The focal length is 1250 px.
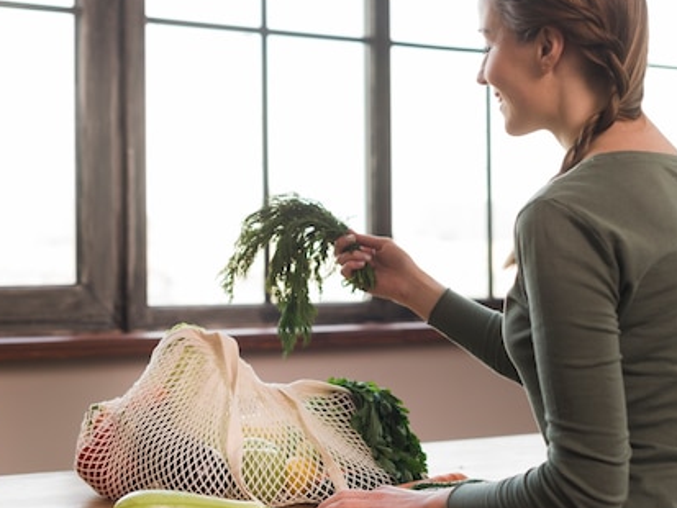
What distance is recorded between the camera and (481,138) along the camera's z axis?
3.48 m

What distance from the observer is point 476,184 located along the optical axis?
3455 millimetres

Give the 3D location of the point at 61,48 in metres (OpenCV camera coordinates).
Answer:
(-0.62, -0.46, 2.78)

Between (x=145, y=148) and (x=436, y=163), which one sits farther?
(x=436, y=163)

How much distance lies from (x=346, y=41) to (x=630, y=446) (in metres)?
2.02

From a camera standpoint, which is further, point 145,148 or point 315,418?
point 145,148

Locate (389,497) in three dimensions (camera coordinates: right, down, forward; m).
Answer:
(0.06, 0.29, 1.50)

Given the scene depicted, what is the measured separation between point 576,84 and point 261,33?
1721 millimetres

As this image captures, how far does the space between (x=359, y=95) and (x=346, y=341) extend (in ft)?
2.20

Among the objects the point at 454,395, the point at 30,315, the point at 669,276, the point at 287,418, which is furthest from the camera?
the point at 454,395

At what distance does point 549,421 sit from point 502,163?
2.22m

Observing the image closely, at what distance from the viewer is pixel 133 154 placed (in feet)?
9.31

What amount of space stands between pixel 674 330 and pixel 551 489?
0.22 m

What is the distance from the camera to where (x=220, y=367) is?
162 centimetres

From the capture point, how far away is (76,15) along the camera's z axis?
2794mm

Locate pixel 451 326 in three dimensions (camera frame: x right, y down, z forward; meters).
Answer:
(0.17, 0.11, 1.85)

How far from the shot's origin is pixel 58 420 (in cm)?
263

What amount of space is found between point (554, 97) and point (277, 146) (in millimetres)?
1685

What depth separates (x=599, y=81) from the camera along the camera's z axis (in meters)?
1.46

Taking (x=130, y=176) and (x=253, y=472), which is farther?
(x=130, y=176)

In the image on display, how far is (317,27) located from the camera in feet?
10.5

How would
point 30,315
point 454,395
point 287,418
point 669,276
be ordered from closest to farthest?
point 669,276, point 287,418, point 30,315, point 454,395

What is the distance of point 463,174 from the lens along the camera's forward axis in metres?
3.44
